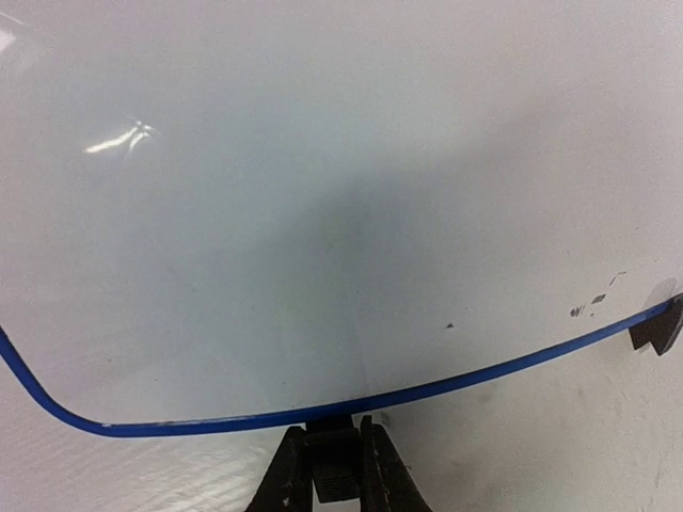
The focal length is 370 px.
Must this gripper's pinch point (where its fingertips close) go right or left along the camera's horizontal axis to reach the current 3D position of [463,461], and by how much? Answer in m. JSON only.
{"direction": "right", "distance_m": 0.041}

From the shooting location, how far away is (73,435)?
0.094 metres

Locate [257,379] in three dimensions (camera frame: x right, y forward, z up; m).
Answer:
(-0.022, 0.101, -0.035)

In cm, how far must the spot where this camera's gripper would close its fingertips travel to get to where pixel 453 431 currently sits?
4.1

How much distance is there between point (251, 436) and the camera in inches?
4.04

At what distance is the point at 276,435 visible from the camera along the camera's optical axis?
0.339 ft

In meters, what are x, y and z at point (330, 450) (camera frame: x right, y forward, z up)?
(-0.001, 0.081, -0.047)

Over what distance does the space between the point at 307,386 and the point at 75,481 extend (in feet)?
0.304

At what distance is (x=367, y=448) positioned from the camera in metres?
0.079

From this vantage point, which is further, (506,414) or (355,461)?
(506,414)

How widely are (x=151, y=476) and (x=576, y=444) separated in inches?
6.12

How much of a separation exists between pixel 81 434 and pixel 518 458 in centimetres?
15.3

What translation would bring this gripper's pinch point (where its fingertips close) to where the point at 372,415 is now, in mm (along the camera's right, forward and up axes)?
(10, 14, 1)

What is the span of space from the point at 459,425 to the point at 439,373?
0.020 metres

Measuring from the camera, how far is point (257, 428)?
10.1cm

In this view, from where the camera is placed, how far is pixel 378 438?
8.2 cm

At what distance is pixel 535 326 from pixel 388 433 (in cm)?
6.4

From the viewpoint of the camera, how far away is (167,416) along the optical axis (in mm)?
96

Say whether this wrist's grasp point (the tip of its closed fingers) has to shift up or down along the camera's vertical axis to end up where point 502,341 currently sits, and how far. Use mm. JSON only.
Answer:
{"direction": "up", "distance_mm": 22}

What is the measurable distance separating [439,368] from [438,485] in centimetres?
4.1

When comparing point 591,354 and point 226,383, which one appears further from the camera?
point 591,354

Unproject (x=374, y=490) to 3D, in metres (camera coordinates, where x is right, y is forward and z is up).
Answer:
(0.008, 0.067, -0.050)

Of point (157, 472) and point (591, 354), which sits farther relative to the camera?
point (591, 354)

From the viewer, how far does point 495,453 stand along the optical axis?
0.107m

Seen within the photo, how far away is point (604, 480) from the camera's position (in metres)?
0.103
